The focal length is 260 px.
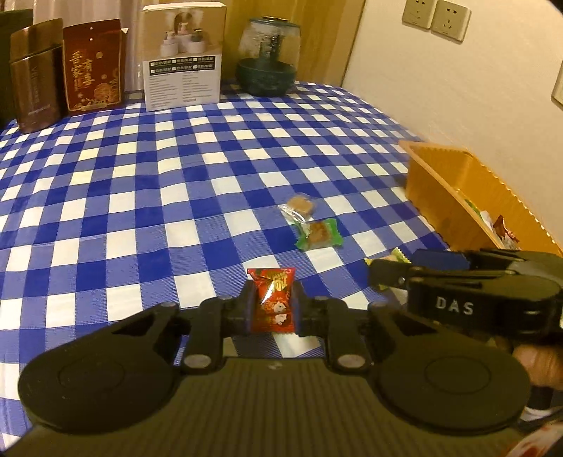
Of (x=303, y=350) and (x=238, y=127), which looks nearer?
(x=303, y=350)

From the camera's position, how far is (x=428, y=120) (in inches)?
18.74

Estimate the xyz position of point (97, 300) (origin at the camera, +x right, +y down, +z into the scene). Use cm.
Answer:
(-12.9, 5.8, 15.5)

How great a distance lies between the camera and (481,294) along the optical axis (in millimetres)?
89

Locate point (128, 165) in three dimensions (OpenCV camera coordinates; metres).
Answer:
(-0.172, -0.067, 0.272)

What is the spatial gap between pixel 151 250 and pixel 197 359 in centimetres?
16.0

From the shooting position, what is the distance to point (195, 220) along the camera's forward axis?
0.759 feet

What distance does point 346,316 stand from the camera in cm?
8.5

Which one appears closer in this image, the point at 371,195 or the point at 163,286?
the point at 163,286

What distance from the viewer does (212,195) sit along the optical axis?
0.259 m

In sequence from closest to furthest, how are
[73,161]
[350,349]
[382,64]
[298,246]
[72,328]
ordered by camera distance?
[350,349] → [72,328] → [298,246] → [73,161] → [382,64]

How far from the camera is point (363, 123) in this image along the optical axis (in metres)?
0.490

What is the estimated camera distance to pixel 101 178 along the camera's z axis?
248mm

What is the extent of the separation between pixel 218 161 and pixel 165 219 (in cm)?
10.9

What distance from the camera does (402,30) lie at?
0.443 meters

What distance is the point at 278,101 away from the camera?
484 millimetres

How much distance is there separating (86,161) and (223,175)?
18.4 centimetres

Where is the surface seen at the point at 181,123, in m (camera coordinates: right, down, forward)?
(-0.141, -0.151, 0.363)

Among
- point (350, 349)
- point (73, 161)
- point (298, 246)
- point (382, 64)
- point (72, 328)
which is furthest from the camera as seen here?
point (382, 64)

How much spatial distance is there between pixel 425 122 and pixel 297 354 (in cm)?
55.2

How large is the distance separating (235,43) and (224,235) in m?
0.483

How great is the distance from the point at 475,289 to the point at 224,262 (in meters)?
0.175

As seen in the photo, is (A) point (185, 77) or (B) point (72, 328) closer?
(B) point (72, 328)
